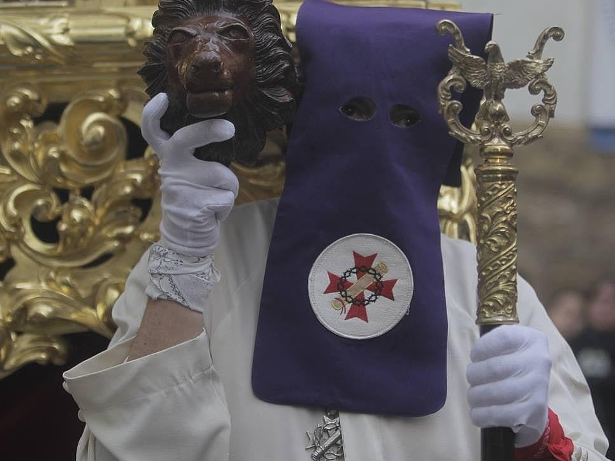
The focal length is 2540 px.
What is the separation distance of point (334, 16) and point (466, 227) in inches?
23.0

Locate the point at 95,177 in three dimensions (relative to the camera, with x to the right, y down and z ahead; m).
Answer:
(-0.36, -0.09, 4.30)

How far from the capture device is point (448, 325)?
12.5 feet

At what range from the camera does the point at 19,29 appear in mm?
4185

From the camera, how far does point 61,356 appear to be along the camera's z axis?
4258mm

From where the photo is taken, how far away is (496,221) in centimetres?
332

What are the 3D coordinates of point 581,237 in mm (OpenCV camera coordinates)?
(1599, 39, 14856)

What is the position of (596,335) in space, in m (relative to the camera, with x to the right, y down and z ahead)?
(1.09, 0.40, 9.58)

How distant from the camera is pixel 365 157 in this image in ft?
12.2

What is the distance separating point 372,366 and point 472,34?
1.77ft

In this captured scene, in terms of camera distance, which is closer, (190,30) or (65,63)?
(190,30)

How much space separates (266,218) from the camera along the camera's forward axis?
3.96 metres

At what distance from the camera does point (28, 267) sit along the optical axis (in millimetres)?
4292

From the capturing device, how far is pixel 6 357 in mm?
4226

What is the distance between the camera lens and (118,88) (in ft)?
14.1

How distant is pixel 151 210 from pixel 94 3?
524 millimetres

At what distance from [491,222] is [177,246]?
0.45 meters

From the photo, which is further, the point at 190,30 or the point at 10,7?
the point at 10,7

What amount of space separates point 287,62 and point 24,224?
2.74 feet

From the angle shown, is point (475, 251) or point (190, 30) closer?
point (190, 30)

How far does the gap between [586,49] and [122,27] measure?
11.0 m
